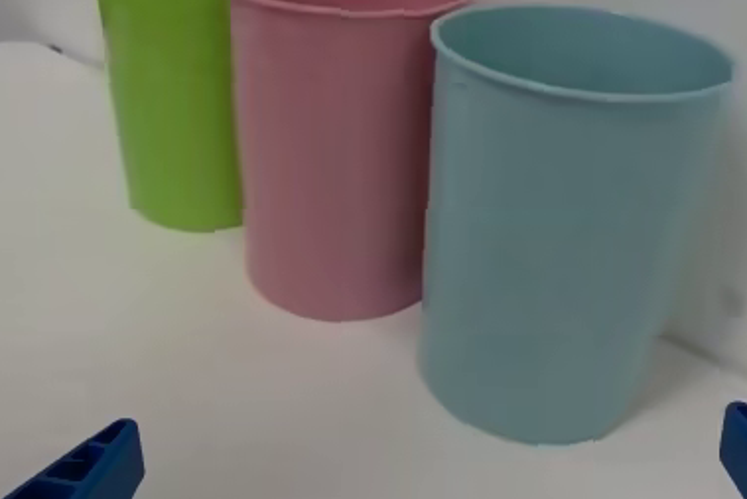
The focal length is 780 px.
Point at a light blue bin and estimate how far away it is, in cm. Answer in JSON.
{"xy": [564, 184], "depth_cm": 37.5}
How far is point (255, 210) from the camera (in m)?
0.541
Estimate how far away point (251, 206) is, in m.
0.548
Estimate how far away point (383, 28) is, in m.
0.443
